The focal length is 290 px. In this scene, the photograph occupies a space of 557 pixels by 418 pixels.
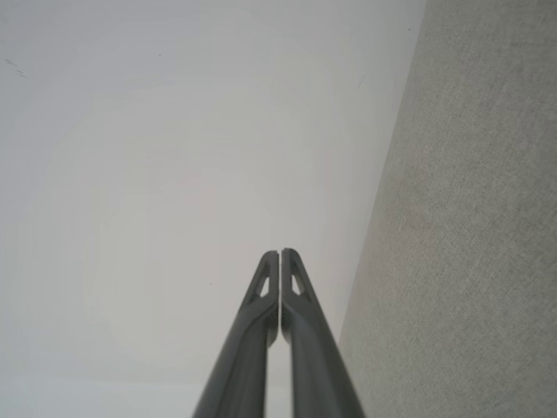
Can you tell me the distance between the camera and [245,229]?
0.67 meters

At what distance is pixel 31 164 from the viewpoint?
0.60 m

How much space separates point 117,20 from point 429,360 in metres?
0.66

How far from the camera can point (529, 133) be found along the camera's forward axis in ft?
0.53

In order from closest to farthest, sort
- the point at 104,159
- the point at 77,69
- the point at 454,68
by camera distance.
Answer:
1. the point at 454,68
2. the point at 77,69
3. the point at 104,159

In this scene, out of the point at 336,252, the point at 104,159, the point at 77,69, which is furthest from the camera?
the point at 336,252

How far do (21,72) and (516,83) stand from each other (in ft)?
2.44

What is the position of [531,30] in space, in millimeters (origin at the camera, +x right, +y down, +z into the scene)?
(145, -102, 160)

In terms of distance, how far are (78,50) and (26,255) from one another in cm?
47.4

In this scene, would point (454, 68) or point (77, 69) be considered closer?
point (454, 68)

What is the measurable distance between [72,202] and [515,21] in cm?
77.9

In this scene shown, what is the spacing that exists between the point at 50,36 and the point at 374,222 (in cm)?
64.5

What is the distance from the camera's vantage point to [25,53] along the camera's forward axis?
1.670 feet

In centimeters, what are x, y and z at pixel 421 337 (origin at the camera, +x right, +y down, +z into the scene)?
(12.9, 11.6, 26.2)

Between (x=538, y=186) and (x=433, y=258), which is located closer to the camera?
(x=538, y=186)

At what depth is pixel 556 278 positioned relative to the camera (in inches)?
5.66

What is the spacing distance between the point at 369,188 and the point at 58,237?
720 millimetres

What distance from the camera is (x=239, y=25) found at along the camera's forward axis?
493 mm

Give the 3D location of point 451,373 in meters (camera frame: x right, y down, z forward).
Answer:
(0.132, 0.125, 0.219)

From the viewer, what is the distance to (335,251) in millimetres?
689

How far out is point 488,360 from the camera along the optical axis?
184 millimetres

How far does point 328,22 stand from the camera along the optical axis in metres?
0.48

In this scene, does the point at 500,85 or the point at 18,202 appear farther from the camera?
the point at 18,202
